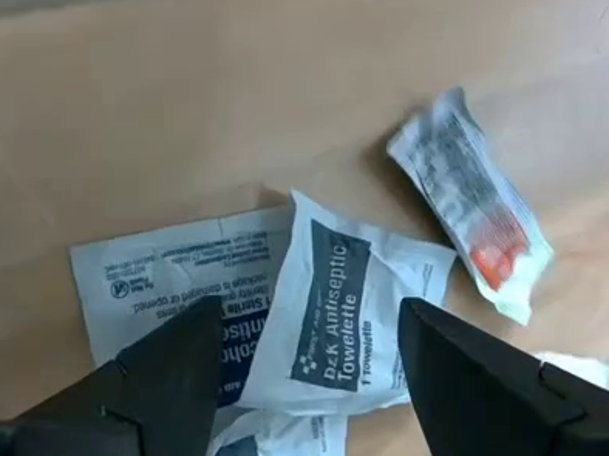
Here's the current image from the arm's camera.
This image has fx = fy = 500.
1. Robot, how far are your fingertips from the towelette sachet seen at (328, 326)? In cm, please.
0.7 centimeters
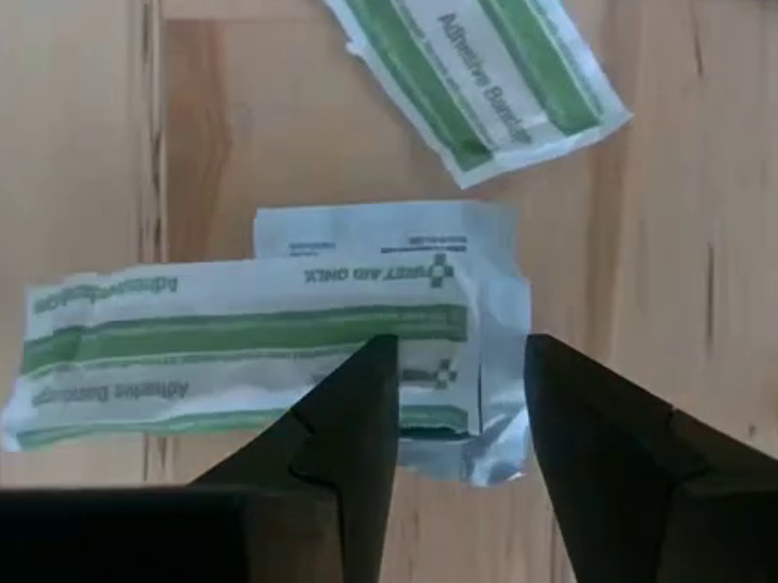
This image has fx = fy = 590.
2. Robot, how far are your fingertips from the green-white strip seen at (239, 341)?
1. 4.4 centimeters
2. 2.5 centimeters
1.
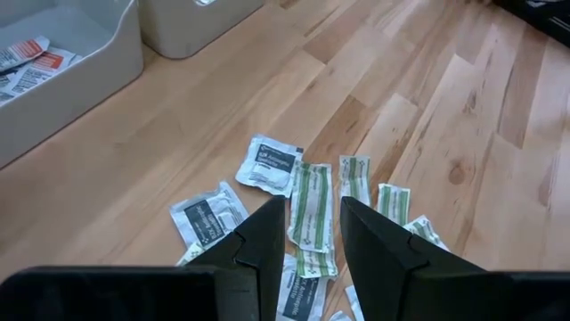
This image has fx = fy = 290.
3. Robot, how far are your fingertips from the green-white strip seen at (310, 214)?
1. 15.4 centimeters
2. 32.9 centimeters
1.
